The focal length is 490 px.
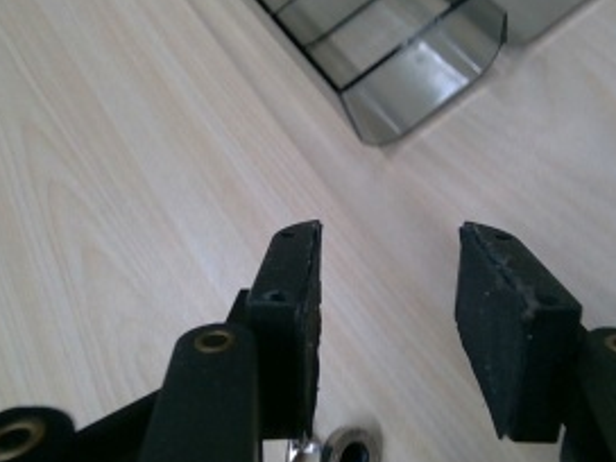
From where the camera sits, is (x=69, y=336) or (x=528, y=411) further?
(x=69, y=336)

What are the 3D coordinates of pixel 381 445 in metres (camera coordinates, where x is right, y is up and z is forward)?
(0.023, -0.065, 0.150)

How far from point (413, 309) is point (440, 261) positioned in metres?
0.018

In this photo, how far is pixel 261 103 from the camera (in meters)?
0.205

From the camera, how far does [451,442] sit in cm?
14.4

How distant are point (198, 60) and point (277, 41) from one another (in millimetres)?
38

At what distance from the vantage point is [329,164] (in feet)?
0.610

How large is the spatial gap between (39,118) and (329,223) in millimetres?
161

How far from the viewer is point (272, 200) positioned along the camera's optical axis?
0.619 ft

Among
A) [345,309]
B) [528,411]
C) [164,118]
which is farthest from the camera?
[164,118]

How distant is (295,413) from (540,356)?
3.7cm

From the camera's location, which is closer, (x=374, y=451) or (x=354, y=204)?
(x=374, y=451)

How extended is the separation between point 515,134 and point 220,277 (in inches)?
4.62

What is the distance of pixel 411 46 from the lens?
13.7 cm

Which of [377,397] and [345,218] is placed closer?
[377,397]

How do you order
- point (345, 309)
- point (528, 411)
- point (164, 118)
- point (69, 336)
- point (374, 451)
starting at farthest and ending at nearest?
1. point (164, 118)
2. point (69, 336)
3. point (345, 309)
4. point (374, 451)
5. point (528, 411)

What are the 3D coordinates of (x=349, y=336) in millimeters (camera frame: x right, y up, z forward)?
(14, -35, 163)

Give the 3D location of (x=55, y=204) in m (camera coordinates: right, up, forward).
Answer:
(-0.110, 0.012, 0.223)

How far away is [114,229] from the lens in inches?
8.20

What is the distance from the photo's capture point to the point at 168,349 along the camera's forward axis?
7.20 inches

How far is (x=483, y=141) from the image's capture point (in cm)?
16.9

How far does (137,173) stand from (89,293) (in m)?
0.053

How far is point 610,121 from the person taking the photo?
6.20 inches
